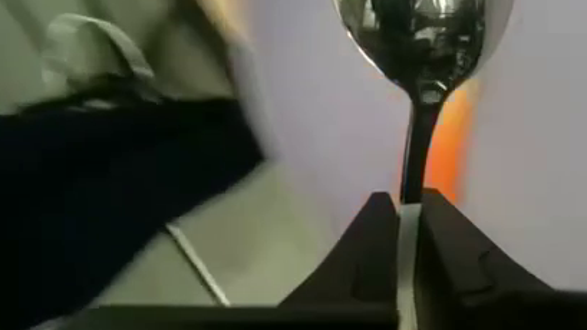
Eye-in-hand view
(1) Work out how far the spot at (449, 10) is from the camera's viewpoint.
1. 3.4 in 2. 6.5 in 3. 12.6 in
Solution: 1. 3.4 in
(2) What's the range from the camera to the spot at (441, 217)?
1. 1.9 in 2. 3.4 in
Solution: 2. 3.4 in
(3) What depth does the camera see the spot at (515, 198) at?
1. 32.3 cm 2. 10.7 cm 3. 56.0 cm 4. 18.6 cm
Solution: 4. 18.6 cm
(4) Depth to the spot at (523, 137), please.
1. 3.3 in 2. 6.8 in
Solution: 2. 6.8 in
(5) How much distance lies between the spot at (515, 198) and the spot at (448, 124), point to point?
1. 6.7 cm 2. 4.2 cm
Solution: 2. 4.2 cm
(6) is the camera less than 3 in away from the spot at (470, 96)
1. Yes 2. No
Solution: 2. No
